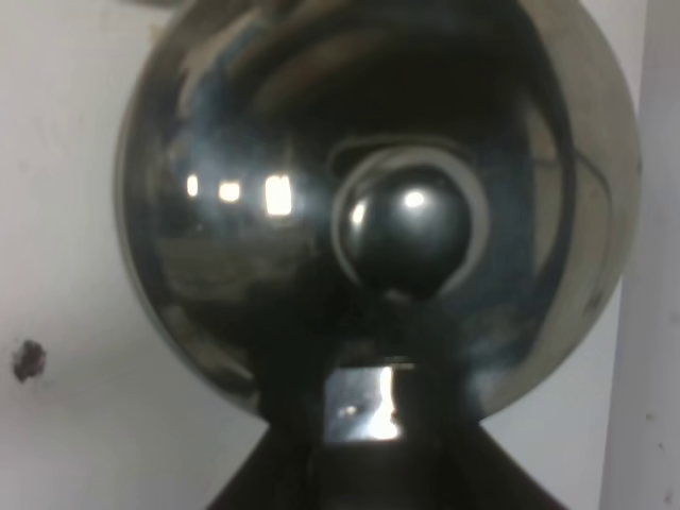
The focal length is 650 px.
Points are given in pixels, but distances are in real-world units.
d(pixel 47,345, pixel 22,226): 3.7 cm
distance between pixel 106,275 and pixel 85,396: 3.9 cm
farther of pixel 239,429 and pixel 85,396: Pixel 239,429
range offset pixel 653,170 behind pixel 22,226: 25.3 cm
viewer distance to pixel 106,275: 20.0 cm
